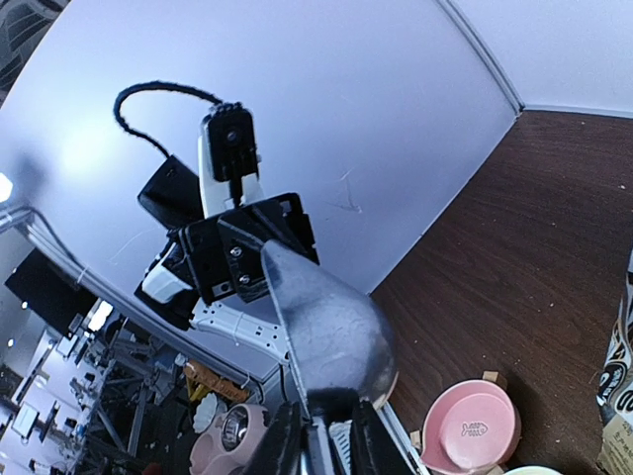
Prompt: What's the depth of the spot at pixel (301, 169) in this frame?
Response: 67.9 centimetres

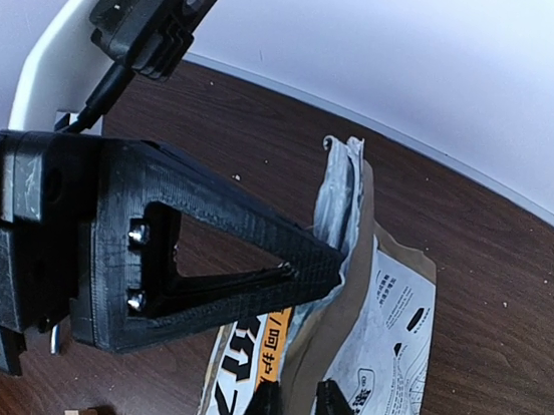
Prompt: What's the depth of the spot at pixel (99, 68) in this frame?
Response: 10.0 centimetres

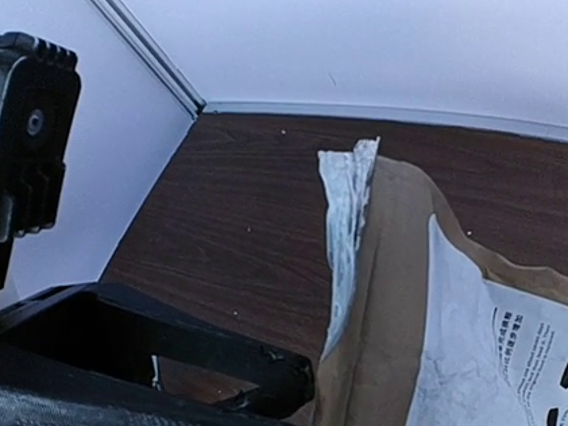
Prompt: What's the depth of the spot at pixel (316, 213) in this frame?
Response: 53.0 centimetres

